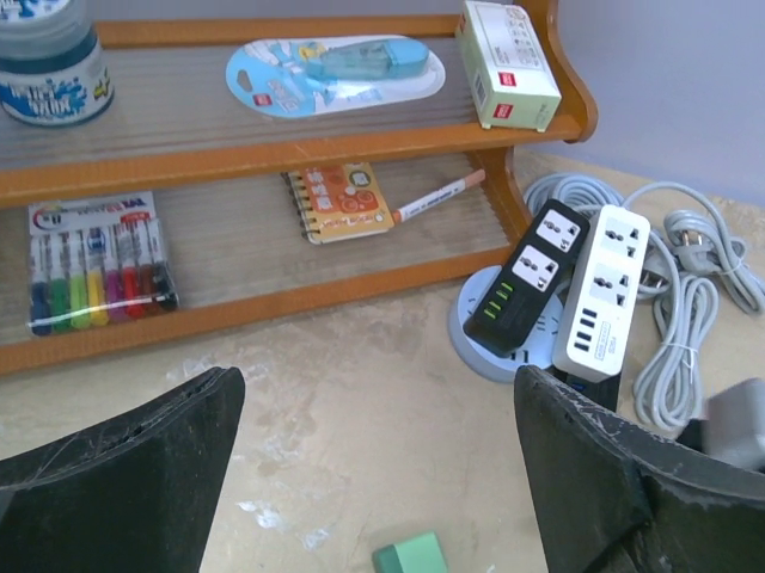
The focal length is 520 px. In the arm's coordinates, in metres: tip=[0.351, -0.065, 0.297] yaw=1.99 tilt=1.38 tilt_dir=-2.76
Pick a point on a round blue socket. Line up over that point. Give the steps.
Round blue socket: pixel (531, 351)
Spot straight below the gripper: (310, 515)
Error right in the picture ≈ 0.179 m
Error up in the picture ≈ 0.136 m
Picture right, in the arm's axes = (cos(yaw), sin(yaw)) = (cos(1.99), sin(1.99)) = (-0.407, 0.913)
Picture up, in the arm's axes = (-sin(yaw), cos(yaw)) = (-0.913, -0.407)
Move = error right × picture right + error up × picture up = 0.179 × (-0.407, 0.913) + 0.136 × (-0.913, -0.407) = (-0.197, 0.108) m
Target = tip + move = (0.351, -0.065) + (-0.197, 0.108) = (0.154, 0.043) m
Distance to move = √((-0.197)² + 0.108²) = 0.225 m
Lined up before moving (within 0.02 m)? 0.225 ≥ 0.02, so no
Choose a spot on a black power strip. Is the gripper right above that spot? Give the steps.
Black power strip: pixel (534, 269)
Spot straight below the gripper: (310, 515)
Error right in the picture ≈ 0.173 m
Error up in the picture ≈ 0.198 m
Picture right, in the arm's axes = (cos(yaw), sin(yaw)) = (cos(1.99), sin(1.99)) = (-0.407, 0.913)
Picture up, in the arm's axes = (-sin(yaw), cos(yaw)) = (-0.913, -0.407)
Move = error right × picture right + error up × picture up = 0.173 × (-0.407, 0.913) + 0.198 × (-0.913, -0.407) = (-0.251, 0.077) m
Target = tip + move = (0.351, -0.065) + (-0.251, 0.077) = (0.100, 0.012) m
Distance to move = √((-0.251)² + 0.077²) = 0.263 m
Lined up (within 0.02 m)? 0.263 ≥ 0.02, so no
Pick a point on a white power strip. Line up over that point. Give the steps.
White power strip: pixel (598, 315)
Spot straight below the gripper: (310, 515)
Error right in the picture ≈ 0.222 m
Error up in the picture ≈ 0.153 m
Picture right, in the arm's axes = (cos(yaw), sin(yaw)) = (cos(1.99), sin(1.99)) = (-0.407, 0.913)
Picture up, in the arm's axes = (-sin(yaw), cos(yaw)) = (-0.913, -0.407)
Move = error right × picture right + error up × picture up = 0.222 × (-0.407, 0.913) + 0.153 × (-0.913, -0.407) = (-0.230, 0.140) m
Target = tip + move = (0.351, -0.065) + (-0.230, 0.140) = (0.121, 0.075) m
Distance to move = √((-0.230)² + 0.140²) = 0.269 m
Lined up before moving (within 0.02 m)? 0.269 ≥ 0.02, so no
